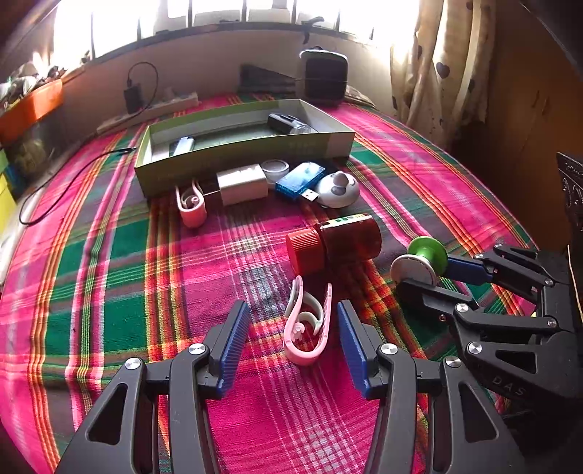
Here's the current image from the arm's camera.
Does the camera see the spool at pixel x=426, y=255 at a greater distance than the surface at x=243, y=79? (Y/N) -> N
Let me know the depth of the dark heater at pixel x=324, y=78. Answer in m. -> 0.372 metres, roughly.
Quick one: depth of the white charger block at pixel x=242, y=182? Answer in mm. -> The depth is 172 millimetres.
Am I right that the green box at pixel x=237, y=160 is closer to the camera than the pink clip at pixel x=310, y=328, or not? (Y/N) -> N
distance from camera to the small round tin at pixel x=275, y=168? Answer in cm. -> About 19.3 centimetres.
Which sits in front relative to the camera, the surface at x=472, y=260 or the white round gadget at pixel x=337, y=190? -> It's the surface at x=472, y=260.
